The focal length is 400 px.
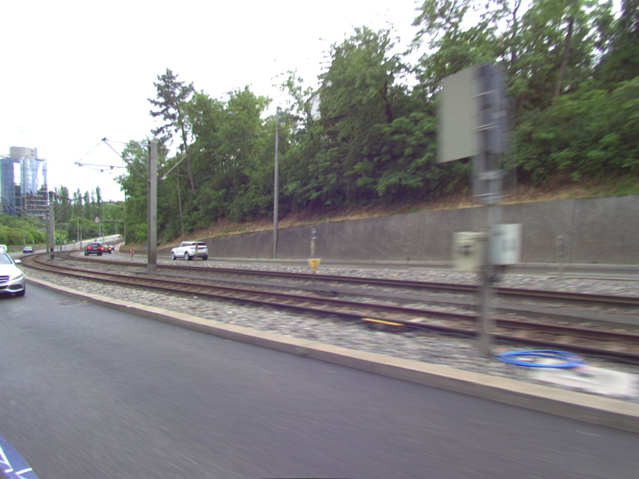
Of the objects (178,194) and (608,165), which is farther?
(178,194)

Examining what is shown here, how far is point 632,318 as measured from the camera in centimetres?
722

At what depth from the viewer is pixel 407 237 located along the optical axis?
2434 centimetres

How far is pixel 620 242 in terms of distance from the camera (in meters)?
17.7

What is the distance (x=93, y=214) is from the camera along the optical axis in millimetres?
71765

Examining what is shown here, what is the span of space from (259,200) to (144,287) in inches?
857

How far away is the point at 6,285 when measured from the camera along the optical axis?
40.7 feet

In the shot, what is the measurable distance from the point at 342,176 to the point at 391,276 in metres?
18.2

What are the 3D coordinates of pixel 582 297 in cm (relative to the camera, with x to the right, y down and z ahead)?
(568, 123, 881)

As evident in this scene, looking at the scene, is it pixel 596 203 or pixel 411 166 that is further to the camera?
pixel 411 166

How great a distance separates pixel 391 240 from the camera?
81.8 ft

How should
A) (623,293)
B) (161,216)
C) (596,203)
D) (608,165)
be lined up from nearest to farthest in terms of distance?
(623,293) → (596,203) → (608,165) → (161,216)

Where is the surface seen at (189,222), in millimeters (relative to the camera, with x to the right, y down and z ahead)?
(-15109, -1863, 45765)

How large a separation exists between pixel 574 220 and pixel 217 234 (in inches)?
1151

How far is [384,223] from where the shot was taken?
25378mm

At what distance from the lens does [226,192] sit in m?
44.2

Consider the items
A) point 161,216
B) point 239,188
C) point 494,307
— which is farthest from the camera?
point 161,216

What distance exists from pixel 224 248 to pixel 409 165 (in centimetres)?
1920

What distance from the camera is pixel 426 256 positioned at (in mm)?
23435

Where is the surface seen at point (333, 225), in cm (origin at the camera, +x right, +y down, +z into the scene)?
(97, -93, 2804)

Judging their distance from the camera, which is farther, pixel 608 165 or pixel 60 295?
pixel 608 165

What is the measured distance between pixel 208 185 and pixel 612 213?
34326 mm

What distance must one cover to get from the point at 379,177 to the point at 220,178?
2007 cm
